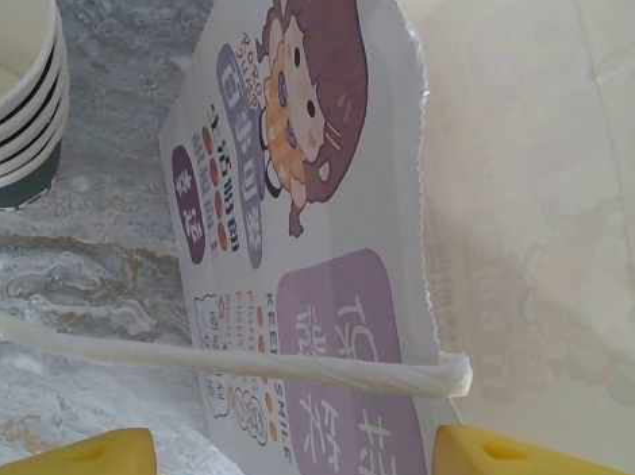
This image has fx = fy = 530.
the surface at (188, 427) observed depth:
33.1 centimeters
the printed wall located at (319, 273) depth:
14.2 centimeters
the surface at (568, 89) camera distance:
20.8 centimeters
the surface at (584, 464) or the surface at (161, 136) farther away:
The surface at (161, 136)
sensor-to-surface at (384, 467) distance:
11.7 centimeters
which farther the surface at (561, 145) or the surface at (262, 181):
The surface at (561, 145)
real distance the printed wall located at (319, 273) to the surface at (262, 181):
4.9 centimeters
